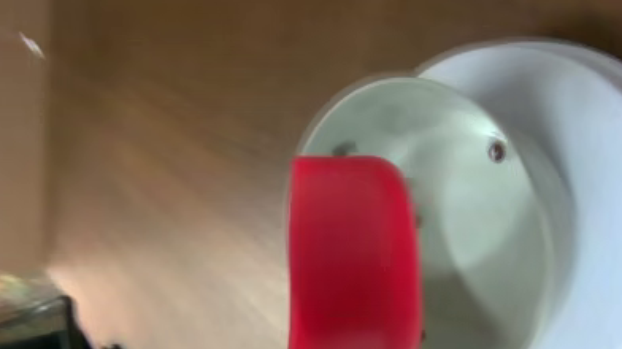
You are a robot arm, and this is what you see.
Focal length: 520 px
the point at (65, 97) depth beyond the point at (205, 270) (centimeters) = 30.4
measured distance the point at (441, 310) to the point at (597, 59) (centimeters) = 11.4
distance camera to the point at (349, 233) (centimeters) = 11.4
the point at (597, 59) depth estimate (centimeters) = 19.1
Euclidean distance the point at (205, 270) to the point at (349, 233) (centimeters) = 37.9
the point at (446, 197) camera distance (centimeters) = 21.9
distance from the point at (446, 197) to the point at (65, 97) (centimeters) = 71.0
